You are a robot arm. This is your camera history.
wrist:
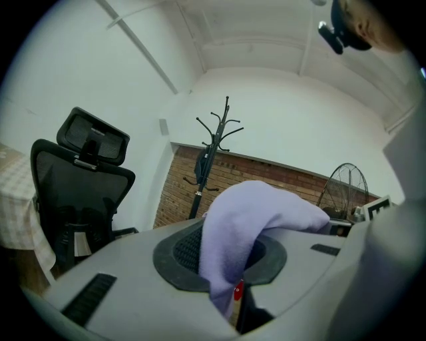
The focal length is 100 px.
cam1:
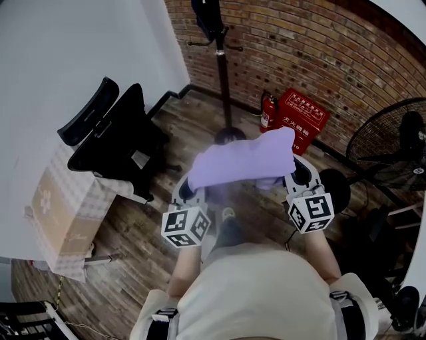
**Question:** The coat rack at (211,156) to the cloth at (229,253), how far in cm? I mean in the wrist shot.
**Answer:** 67.1

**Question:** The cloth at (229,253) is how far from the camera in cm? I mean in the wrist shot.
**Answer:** 7.3

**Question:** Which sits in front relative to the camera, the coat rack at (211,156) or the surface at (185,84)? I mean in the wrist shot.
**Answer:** coat rack at (211,156)

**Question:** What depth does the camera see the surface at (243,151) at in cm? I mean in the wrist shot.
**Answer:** 95.1

